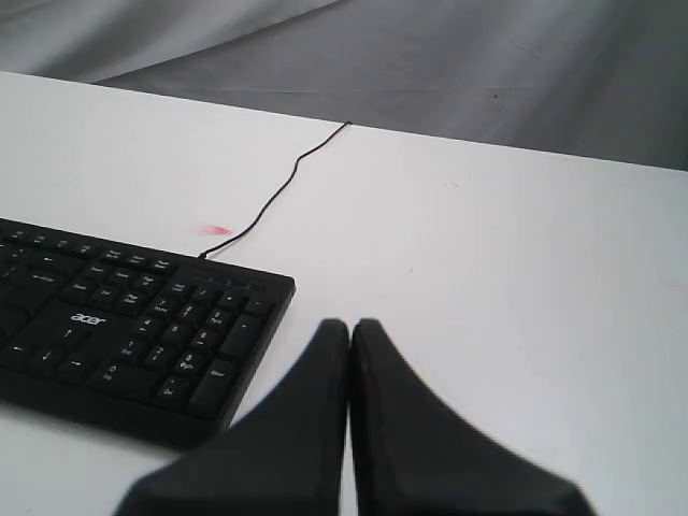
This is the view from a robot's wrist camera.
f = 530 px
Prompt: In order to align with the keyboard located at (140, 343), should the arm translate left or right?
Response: left

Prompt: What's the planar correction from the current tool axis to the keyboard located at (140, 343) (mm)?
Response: left 118 / down 93

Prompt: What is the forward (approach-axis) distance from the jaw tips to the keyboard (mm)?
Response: 169

